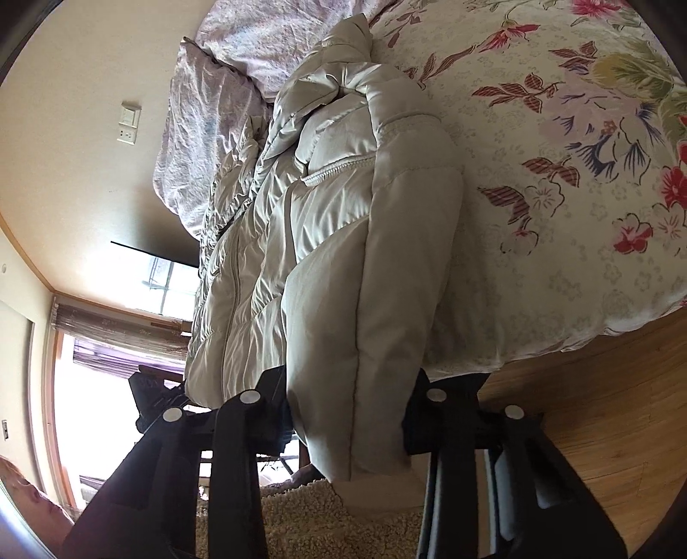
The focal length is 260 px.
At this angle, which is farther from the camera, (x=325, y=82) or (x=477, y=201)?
(x=325, y=82)

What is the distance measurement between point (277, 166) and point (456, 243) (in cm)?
20.2

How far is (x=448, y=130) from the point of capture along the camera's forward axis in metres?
0.131

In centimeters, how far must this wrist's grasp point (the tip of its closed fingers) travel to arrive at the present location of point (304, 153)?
16.0

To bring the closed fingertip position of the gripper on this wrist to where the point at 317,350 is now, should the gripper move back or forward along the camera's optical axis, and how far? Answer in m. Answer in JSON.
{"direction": "back", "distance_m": 0.049}

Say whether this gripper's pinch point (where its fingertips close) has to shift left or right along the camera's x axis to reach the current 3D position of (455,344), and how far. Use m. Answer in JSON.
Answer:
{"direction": "right", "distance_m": 0.046}

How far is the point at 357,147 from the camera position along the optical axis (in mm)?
123

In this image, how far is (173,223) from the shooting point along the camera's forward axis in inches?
43.98

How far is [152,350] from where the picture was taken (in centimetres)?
281.7

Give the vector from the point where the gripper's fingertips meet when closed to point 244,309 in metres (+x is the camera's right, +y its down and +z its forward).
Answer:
(-0.098, -0.007, 0.120)

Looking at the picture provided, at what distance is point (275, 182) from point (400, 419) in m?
0.233

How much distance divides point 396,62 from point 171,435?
0.314m

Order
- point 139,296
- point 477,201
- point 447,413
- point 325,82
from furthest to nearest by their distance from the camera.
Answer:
point 139,296, point 325,82, point 477,201, point 447,413

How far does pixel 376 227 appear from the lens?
87 millimetres

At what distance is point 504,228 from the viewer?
0.096 metres

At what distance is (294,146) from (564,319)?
0.848 feet

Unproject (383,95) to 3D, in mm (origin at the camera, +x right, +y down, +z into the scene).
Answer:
(21, -96, 113)

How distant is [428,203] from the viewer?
0.084 m

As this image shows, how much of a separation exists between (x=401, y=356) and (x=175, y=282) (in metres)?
3.624

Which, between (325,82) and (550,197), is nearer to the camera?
(550,197)

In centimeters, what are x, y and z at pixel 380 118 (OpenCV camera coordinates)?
(1.8, -7.6, 10.7)

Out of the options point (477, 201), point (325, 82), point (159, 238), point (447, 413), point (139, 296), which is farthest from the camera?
point (139, 296)

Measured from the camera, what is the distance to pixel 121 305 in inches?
100.78

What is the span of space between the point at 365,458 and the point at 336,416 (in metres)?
0.018

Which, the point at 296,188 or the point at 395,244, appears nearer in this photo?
the point at 395,244

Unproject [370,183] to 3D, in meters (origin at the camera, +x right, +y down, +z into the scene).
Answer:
(0.011, -0.039, 0.103)

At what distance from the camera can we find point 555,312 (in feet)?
0.243
